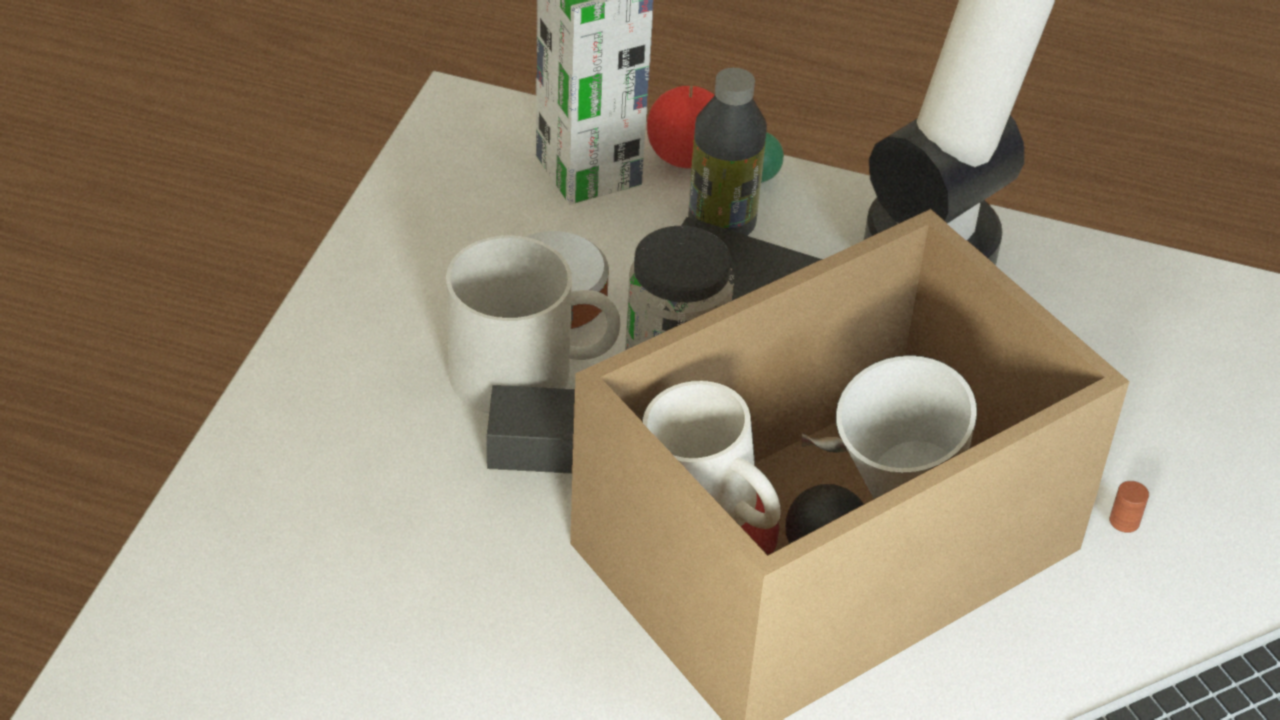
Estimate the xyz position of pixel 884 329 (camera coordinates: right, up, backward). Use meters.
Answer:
(0.176, 0.022, -1.568)

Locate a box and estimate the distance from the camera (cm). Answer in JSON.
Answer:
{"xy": [531, 429], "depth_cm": 154.4}

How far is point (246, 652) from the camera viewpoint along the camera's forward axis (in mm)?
1440

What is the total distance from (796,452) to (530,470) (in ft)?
0.638

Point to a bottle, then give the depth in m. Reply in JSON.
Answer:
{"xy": [728, 155], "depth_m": 1.685}

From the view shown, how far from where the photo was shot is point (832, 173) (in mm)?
1814

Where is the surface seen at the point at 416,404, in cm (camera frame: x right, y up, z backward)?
(-16.5, -3.3, -160.6)

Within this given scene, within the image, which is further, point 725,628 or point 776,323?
point 776,323

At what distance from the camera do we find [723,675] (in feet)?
4.556

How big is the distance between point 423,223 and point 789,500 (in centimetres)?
40.2

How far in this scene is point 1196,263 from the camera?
175.5cm

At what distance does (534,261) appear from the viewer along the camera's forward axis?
5.268 feet

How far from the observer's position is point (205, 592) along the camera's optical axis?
147.4cm

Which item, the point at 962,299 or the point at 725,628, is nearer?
the point at 725,628

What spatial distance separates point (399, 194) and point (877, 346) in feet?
1.428

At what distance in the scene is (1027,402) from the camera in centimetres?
150.0

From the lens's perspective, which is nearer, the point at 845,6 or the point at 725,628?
the point at 725,628

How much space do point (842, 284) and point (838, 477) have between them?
154mm

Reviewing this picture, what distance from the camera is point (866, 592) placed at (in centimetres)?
137.8
